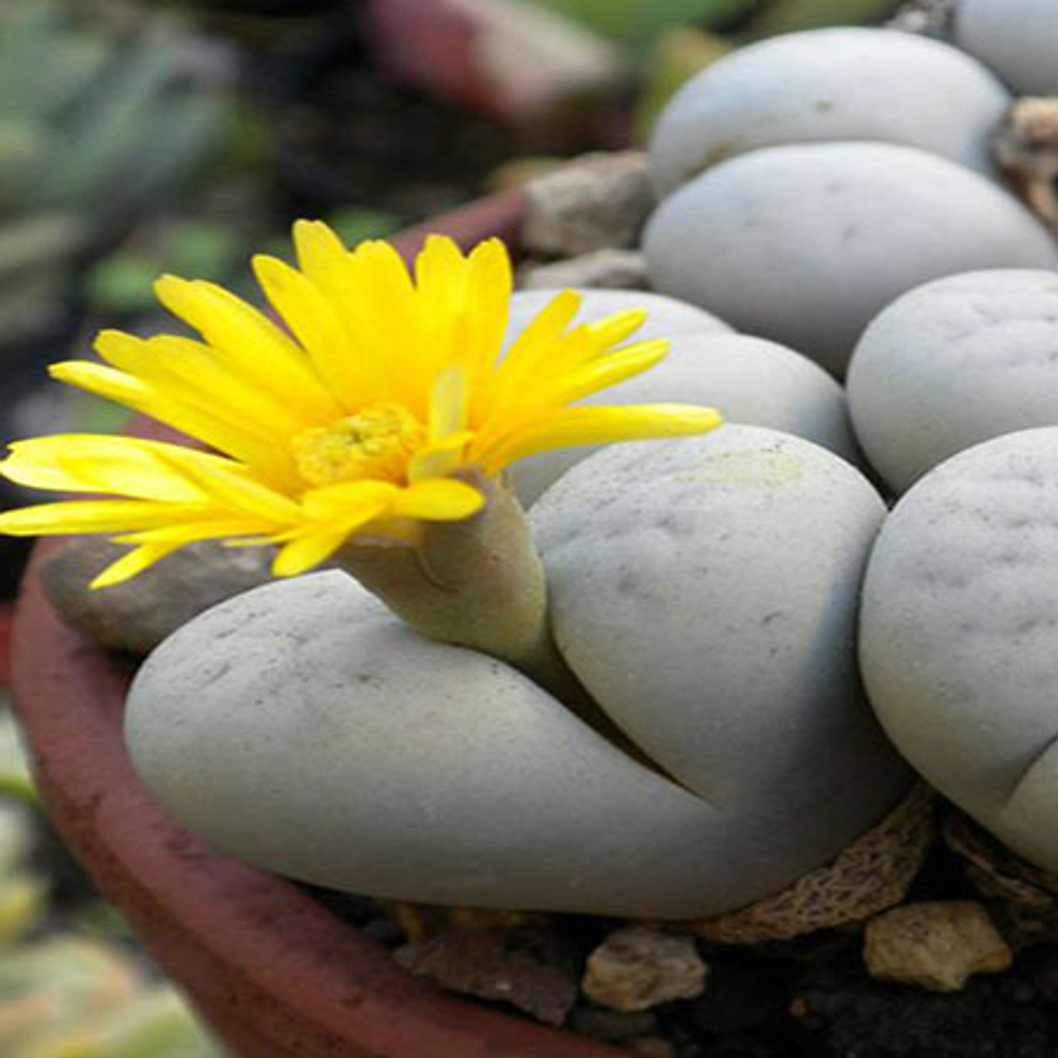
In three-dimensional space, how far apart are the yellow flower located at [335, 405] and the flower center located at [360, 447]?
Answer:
4 millimeters.
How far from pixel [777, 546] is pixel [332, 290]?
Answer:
21 millimeters.
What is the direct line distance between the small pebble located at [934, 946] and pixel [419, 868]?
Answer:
23 millimeters.
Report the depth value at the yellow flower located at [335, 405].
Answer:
136 millimeters.
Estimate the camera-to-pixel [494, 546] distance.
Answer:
134 millimeters.
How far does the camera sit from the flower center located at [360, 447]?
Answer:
133 millimeters.
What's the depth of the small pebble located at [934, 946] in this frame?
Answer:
146 millimeters.
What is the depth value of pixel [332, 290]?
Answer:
135 millimeters.
